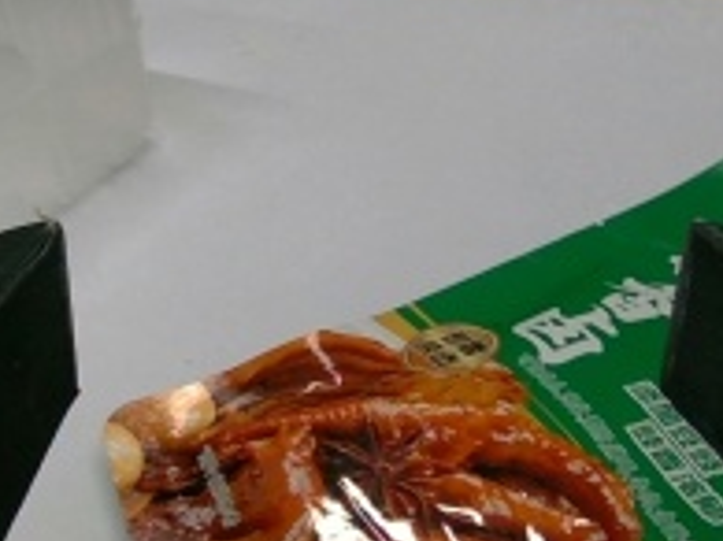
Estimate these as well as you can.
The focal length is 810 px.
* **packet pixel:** (550, 476)
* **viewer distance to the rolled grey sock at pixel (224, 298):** not found
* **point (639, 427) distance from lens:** 7.4 inches
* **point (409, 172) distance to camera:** 11.8 inches
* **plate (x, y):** plate not visible
